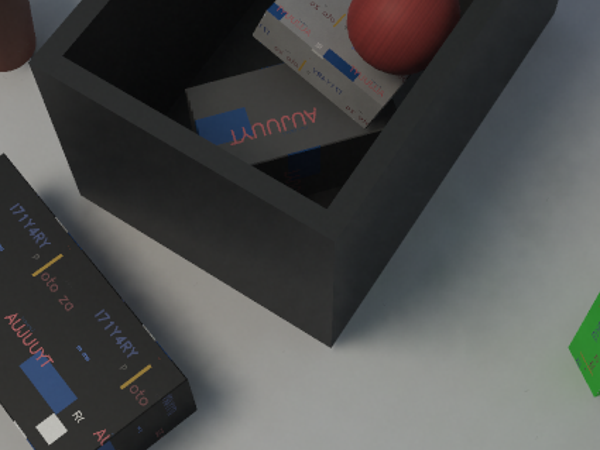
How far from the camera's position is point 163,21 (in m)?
0.78

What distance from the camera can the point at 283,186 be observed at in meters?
0.65

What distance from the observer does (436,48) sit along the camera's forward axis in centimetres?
72.2

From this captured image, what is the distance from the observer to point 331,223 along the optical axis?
0.64 meters

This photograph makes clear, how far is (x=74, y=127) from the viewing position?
0.73 m

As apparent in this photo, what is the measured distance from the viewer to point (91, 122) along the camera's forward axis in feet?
2.32

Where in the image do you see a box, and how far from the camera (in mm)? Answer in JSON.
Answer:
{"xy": [41, 326], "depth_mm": 734}

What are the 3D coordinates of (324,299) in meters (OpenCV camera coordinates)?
(0.014, 0.043, 0.725)

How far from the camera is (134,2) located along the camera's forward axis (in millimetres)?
731

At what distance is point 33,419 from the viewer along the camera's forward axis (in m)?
0.71
